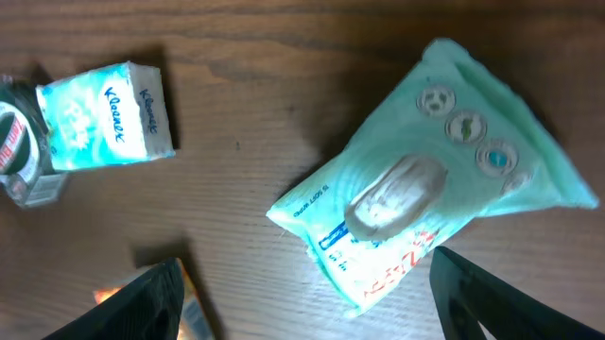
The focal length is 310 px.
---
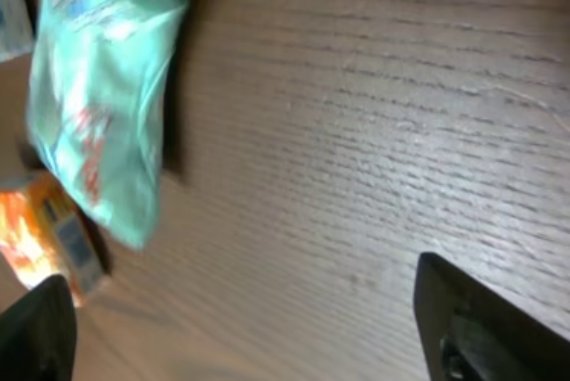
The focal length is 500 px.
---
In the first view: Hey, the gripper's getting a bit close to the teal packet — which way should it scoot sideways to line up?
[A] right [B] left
A
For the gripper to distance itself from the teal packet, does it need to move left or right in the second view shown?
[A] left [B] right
B
